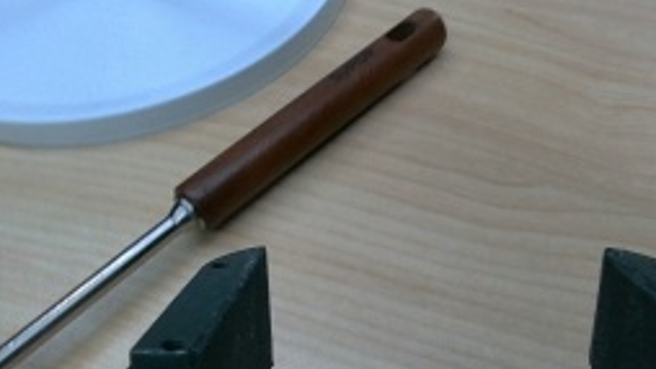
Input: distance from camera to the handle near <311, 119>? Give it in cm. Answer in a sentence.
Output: Along the camera's viewing axis, the handle near <311, 119> is 19.2 cm out.
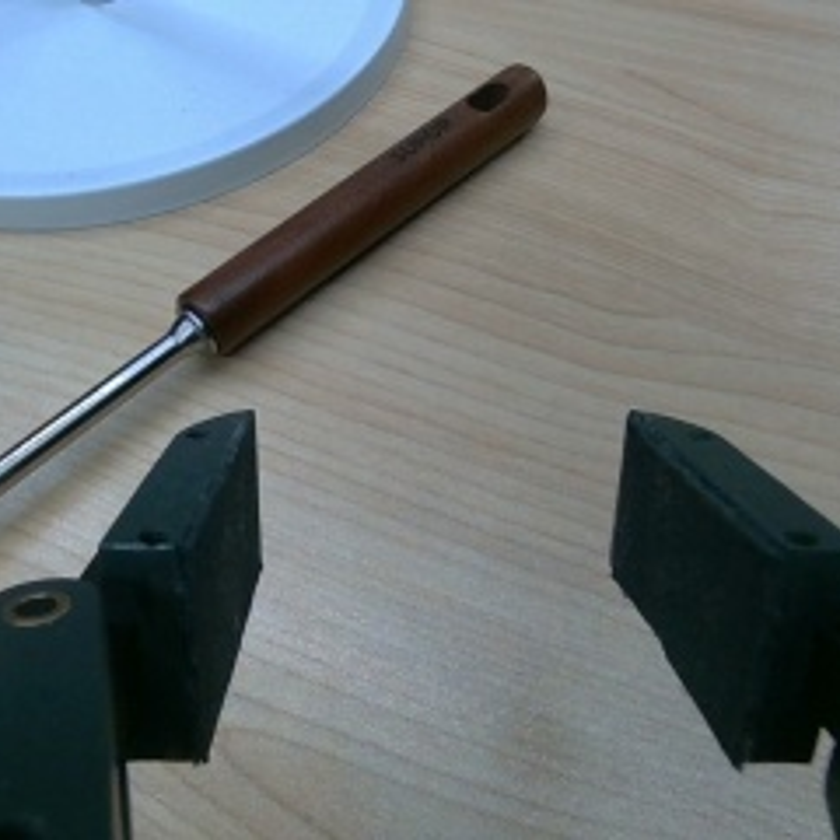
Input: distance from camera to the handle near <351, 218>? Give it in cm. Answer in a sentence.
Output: Along the camera's viewing axis, the handle near <351, 218> is 19.1 cm out.
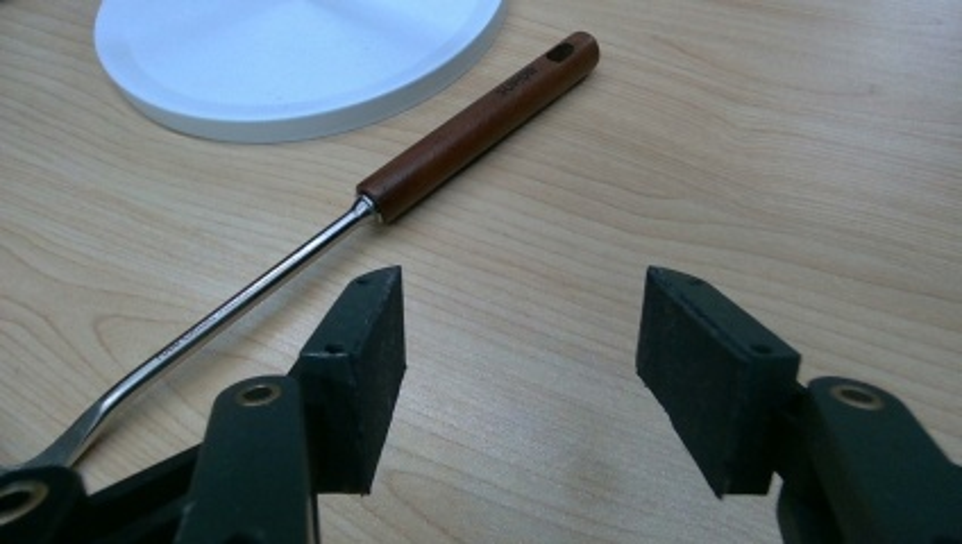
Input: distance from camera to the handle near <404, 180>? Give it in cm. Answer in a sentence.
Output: Along the camera's viewing axis, the handle near <404, 180> is 17.6 cm out.
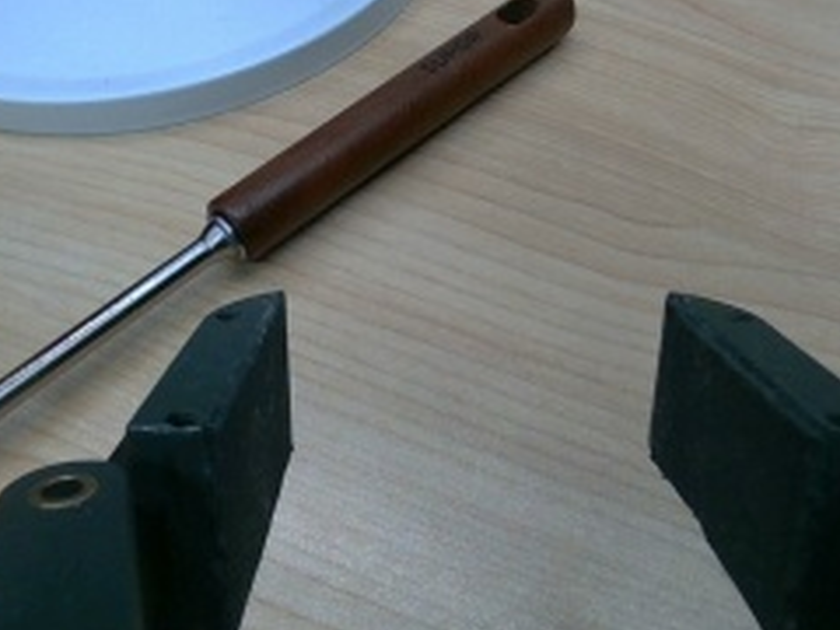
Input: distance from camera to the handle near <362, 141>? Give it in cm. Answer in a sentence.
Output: Along the camera's viewing axis, the handle near <362, 141> is 19.2 cm out.
